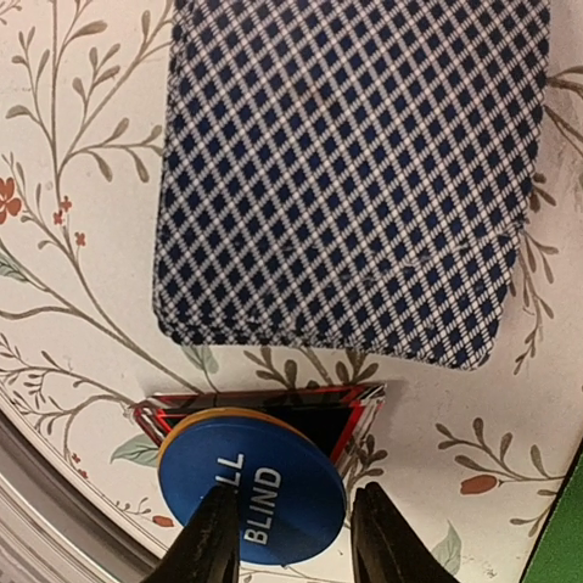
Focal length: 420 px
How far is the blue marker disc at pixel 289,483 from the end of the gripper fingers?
Approx. 0.010 meters
